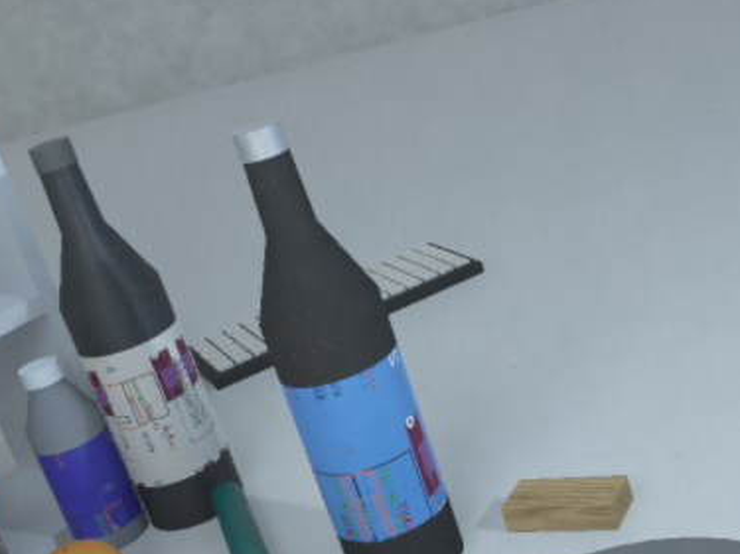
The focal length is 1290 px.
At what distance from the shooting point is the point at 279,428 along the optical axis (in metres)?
1.116

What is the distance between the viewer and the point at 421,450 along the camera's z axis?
795mm

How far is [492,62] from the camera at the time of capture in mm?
2468

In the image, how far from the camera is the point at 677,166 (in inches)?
58.03

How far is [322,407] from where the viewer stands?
2.519 feet

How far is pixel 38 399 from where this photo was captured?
968mm

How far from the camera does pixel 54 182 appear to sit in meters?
0.931
